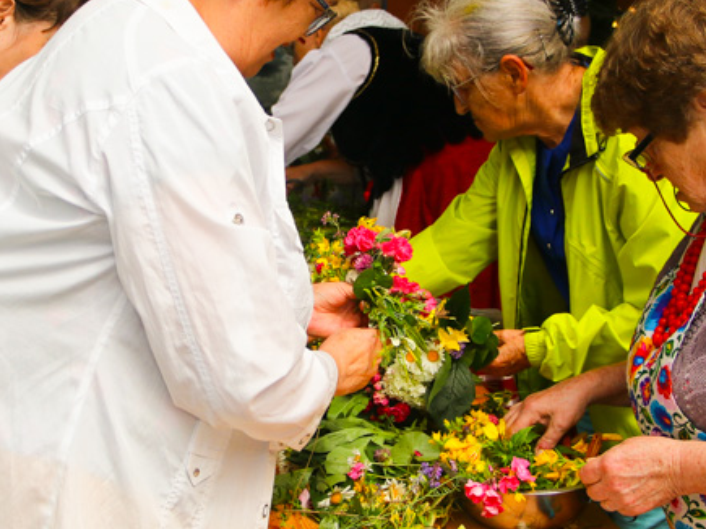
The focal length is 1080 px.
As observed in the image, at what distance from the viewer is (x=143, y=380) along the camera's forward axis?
5.00 feet

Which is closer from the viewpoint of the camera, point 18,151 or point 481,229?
point 18,151

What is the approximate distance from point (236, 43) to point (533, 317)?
1.57 meters

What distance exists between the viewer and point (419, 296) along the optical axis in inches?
93.8

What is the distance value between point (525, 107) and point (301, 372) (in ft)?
4.32

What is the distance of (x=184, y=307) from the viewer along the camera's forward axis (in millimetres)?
1410

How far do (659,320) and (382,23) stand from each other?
2174 mm

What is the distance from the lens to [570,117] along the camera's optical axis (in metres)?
2.65

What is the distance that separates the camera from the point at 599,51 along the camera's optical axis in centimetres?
267

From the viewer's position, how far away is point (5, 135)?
1539mm

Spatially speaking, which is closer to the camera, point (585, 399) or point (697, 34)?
point (697, 34)

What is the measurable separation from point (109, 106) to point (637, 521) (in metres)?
1.50

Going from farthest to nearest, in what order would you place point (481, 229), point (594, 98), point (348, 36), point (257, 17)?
point (348, 36)
point (481, 229)
point (594, 98)
point (257, 17)

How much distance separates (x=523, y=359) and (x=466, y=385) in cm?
27

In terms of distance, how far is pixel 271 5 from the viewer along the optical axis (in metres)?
1.67

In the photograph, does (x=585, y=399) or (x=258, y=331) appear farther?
(x=585, y=399)

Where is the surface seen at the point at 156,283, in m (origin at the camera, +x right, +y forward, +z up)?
(-0.26, 1.41, -0.02)

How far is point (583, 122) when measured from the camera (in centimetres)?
256

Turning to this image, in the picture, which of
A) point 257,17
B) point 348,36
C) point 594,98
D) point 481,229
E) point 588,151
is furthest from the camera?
point 348,36

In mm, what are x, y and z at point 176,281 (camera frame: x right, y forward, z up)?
(-230, 1401, -22)

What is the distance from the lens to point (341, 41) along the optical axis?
12.5 feet

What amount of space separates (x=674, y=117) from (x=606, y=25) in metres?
4.39

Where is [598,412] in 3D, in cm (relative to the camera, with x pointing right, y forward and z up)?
(57, 252, -35)
